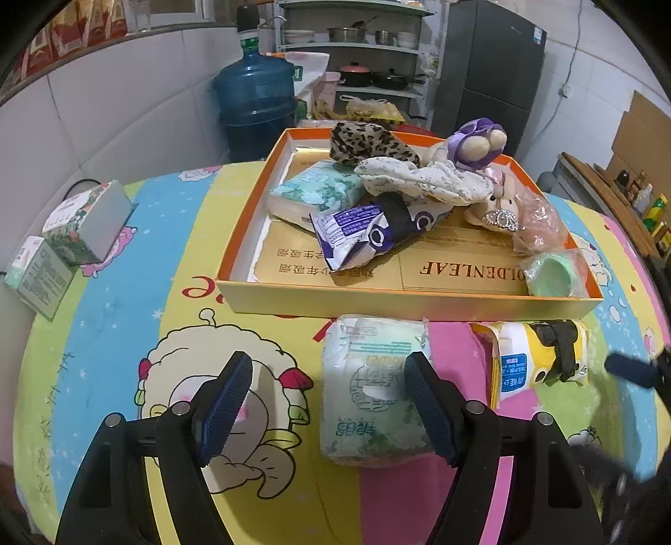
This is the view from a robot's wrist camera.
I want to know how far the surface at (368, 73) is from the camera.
Approximately 130.2cm.
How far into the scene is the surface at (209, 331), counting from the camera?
Approximately 15.1cm.
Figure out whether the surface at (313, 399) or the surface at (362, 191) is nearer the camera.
The surface at (313, 399).
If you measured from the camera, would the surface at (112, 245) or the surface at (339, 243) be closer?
The surface at (339, 243).
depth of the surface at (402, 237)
Approximately 17.2cm.
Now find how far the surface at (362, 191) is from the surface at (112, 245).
Approximately 26.5cm.
